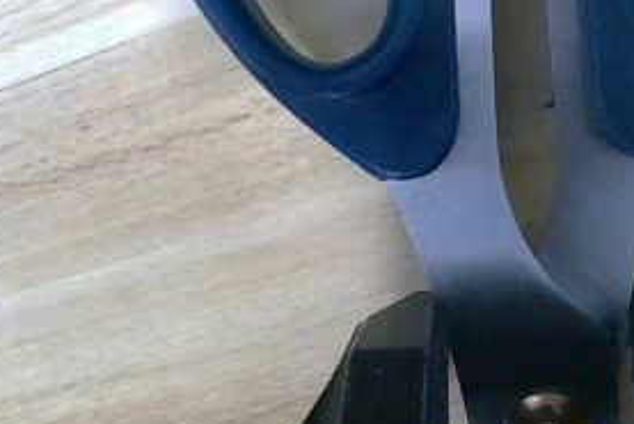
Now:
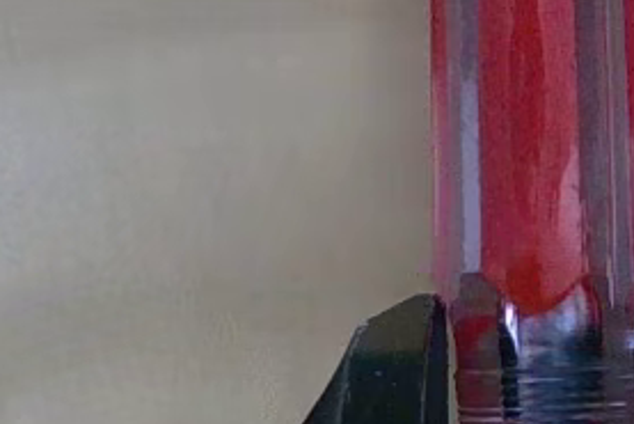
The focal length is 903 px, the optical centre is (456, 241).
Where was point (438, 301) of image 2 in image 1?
on the gripper
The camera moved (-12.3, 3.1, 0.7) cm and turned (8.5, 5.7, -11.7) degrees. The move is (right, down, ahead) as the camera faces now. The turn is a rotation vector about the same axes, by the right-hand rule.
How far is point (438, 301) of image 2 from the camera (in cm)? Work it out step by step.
Same point in image 1: it moves with the camera, so can't triangulate
Estimated depth ≈ 9.5 cm
